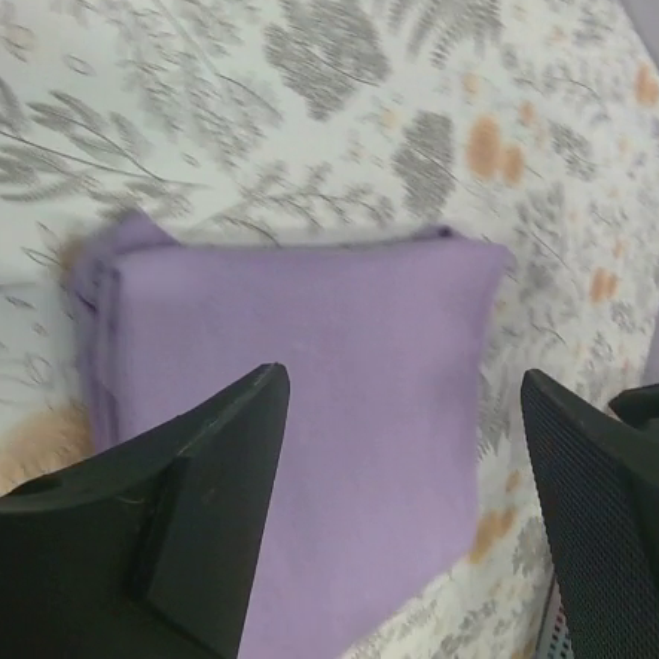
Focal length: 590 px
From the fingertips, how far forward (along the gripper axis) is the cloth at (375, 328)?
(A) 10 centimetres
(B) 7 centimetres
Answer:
A
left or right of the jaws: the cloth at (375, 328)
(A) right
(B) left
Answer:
B
